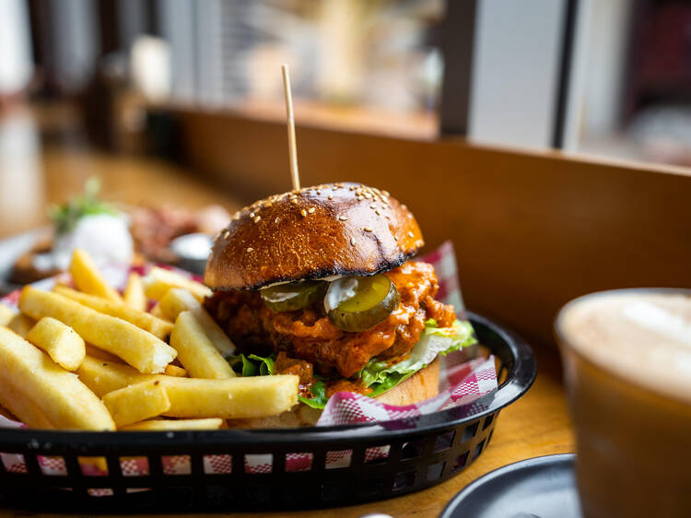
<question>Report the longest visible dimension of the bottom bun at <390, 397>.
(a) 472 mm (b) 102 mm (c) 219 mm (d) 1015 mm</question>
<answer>b</answer>
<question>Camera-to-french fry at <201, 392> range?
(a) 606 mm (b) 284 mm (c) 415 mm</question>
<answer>c</answer>
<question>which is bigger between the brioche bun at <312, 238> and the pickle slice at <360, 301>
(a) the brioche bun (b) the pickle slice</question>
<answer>a</answer>
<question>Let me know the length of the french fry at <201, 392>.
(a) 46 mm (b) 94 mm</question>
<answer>b</answer>
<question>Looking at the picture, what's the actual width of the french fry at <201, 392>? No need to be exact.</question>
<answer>16 mm</answer>
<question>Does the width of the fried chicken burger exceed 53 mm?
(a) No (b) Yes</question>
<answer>b</answer>
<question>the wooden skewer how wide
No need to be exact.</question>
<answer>3 mm</answer>
